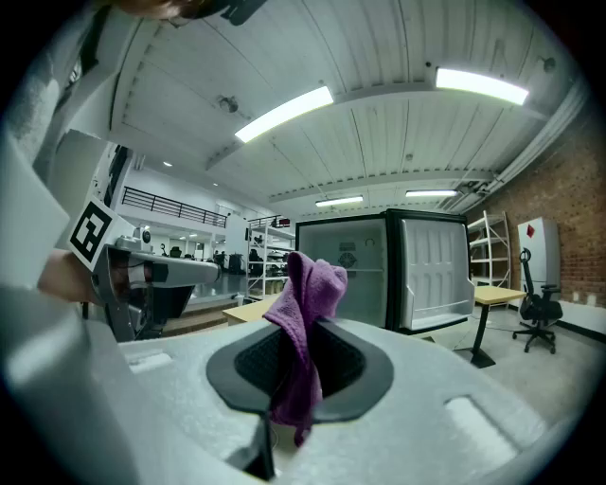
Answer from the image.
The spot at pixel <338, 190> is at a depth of 317 centimeters.
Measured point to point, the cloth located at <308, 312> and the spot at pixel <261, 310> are 83 centimeters apart.
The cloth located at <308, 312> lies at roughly 9 centimeters from the camera.
